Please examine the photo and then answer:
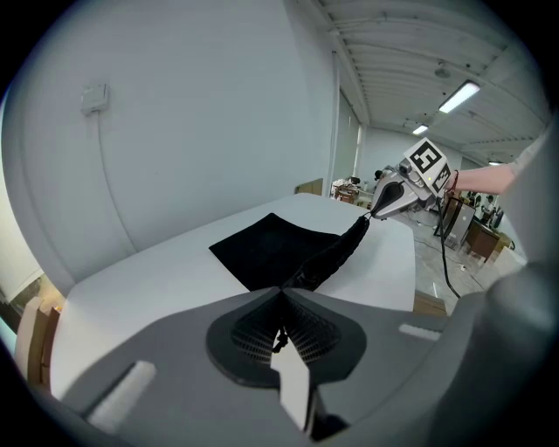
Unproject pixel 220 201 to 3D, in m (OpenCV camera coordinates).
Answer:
(-0.267, -0.093, 0.582)

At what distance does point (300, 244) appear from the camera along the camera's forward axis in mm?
348

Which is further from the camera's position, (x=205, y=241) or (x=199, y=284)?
(x=205, y=241)

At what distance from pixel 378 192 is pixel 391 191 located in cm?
3.1

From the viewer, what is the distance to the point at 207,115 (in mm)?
402

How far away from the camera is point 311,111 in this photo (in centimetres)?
91.5

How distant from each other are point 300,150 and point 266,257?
0.97 metres

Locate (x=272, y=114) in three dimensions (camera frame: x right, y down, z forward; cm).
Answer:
(-2.7, -62.6, 64.5)

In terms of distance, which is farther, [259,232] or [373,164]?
[373,164]

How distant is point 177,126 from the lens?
1.110 feet

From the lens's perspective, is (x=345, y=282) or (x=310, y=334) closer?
(x=310, y=334)

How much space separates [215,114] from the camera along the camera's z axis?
423 millimetres

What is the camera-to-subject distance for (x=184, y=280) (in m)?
0.25

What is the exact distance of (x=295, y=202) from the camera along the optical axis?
0.63 metres

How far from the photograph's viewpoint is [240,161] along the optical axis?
601mm

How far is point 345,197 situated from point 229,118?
225.1cm

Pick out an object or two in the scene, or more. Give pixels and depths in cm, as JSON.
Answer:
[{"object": "plain wall", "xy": [175, 132], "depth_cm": 34.3}]

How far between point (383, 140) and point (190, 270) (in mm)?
5591
